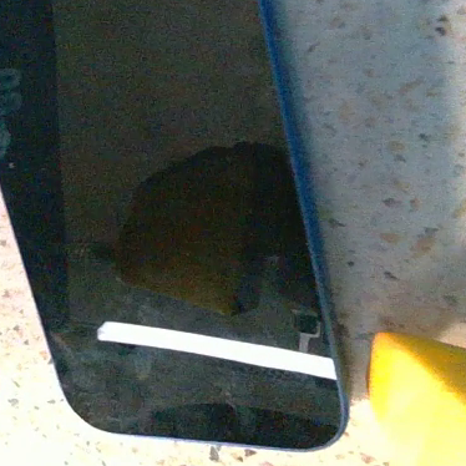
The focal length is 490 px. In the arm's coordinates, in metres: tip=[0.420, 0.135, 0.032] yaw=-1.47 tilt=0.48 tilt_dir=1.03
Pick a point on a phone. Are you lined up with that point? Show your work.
Phone: at (138, 110)
Where the gripper would land: (209, 319)
Offset right in the picture ≈ -0.015 m
Offset up in the picture ≈ 0.046 m
Picture right, in the arm's axes = (cos(yaw), sin(yaw)) = (cos(-1.47), sin(-1.47)) = (0.101, -0.995)
Picture up, in the arm's axes = (-sin(yaw), cos(yaw)) = (0.995, 0.101)
Move = offset right × picture right + offset up × picture up = -0.015 × (0.101, -0.995) + 0.046 × (0.995, 0.101) = (0.044, 0.020) m
Target = tip + move = (0.420, 0.135) + (0.044, 0.020) = (0.464, 0.155) m
Length of the move = √(0.044² + 0.020²) = 0.048 m
Lined up (within 0.02 m)? 0.048 ≥ 0.02, so no
